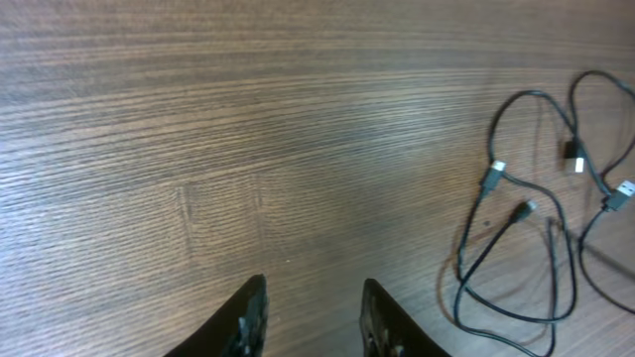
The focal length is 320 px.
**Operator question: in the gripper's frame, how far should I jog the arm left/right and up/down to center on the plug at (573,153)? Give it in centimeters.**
right by 24 centimeters, then down by 4 centimeters

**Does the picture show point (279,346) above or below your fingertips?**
below

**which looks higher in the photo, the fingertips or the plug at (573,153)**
the plug at (573,153)

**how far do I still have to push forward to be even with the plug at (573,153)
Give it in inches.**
approximately 8 inches

